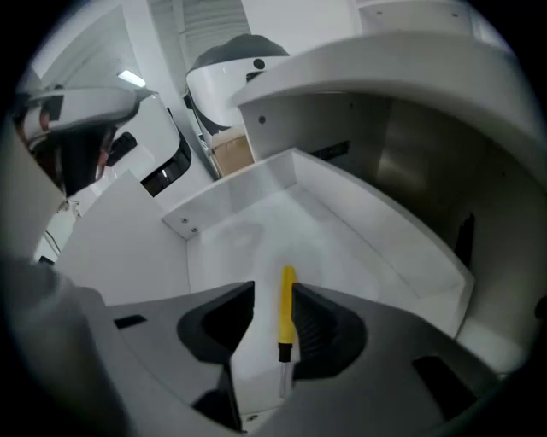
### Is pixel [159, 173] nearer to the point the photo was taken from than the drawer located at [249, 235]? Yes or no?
no

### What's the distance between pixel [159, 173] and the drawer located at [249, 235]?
About 54.9 cm apart.

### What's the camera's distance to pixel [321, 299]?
Roughly 6.7 cm from the viewpoint.

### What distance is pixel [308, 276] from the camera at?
I'd estimate 15.9 cm.

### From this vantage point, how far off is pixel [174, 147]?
About 44.6 cm from the camera.

